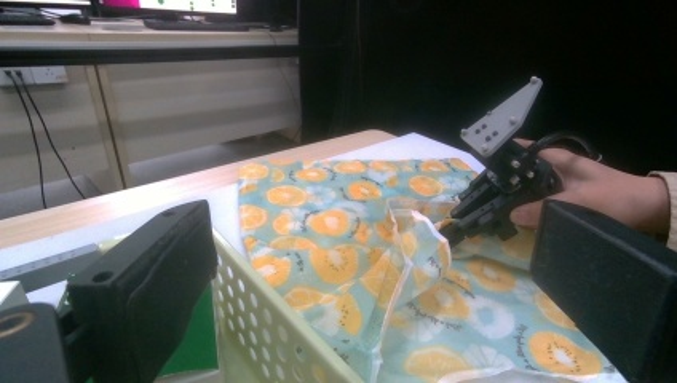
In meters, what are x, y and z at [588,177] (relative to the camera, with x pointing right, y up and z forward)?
(0.216, 0.012, 0.297)

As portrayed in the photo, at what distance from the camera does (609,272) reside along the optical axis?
71 millimetres

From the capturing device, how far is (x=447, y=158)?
0.59 meters

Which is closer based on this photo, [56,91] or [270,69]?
[56,91]

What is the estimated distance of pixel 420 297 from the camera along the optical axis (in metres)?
0.30

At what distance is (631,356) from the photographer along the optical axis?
67 millimetres

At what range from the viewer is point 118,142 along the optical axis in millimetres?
1351

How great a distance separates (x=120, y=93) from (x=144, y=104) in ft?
0.30

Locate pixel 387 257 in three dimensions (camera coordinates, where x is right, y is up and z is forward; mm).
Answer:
(46, -63, 330)

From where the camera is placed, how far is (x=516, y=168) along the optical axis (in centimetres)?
28.8

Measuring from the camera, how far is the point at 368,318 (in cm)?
27.5

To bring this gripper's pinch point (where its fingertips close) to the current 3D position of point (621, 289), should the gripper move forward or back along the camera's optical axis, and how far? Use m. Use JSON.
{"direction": "back", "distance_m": 0.045}

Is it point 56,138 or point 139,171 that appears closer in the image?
point 56,138

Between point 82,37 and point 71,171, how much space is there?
1.558 ft

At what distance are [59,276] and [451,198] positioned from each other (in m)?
0.40

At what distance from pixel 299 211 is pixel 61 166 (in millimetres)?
1252

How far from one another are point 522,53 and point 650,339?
1.08 meters

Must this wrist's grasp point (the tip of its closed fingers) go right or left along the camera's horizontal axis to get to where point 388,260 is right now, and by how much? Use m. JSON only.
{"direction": "right", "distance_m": 0.037}

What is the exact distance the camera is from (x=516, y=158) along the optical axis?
0.29 metres

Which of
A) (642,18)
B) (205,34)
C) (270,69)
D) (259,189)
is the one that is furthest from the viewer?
(270,69)

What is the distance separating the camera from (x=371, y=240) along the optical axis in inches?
14.61

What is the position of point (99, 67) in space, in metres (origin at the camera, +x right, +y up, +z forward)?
(-0.847, 0.439, 1.216)

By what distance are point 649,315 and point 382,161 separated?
492 millimetres

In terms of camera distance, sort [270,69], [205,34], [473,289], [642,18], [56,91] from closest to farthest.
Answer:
[473,289] → [642,18] → [56,91] → [205,34] → [270,69]

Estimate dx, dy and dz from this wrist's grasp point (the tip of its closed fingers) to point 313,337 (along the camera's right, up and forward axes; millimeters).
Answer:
(-22, -63, 55)

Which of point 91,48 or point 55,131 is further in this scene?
point 55,131

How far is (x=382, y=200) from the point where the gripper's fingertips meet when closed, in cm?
33.8
